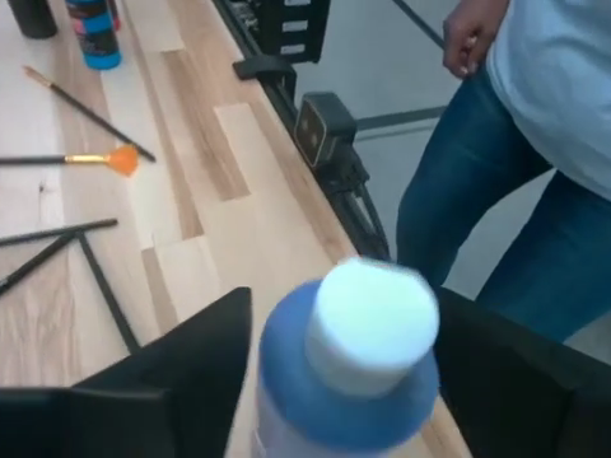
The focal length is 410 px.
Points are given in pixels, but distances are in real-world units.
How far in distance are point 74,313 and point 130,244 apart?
56 mm

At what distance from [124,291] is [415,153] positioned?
1.502 metres

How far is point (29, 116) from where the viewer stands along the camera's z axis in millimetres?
346

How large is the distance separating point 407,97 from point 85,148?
5.561 feet

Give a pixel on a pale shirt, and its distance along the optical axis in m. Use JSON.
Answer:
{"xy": [588, 140], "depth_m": 0.403}

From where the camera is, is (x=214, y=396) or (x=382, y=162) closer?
(x=214, y=396)

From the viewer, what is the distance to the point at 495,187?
0.630 metres

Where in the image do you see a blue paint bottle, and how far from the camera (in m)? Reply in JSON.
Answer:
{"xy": [344, 369], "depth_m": 0.089}

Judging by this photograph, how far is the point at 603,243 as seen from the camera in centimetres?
46.6

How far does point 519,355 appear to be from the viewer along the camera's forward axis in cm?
6.8

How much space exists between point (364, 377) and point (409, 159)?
1583 mm

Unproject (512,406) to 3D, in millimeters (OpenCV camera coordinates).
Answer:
(36, 31, 70)

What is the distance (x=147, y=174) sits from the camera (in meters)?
0.324

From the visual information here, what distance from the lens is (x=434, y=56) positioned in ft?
6.770

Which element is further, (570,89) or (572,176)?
(572,176)

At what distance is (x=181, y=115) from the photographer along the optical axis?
37.1 centimetres

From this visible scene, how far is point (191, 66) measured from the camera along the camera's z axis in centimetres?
41.8

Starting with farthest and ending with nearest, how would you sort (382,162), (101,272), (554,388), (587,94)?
1. (382,162)
2. (587,94)
3. (101,272)
4. (554,388)

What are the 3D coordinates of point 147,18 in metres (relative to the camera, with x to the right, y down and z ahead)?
(-0.179, -0.238, 0.466)
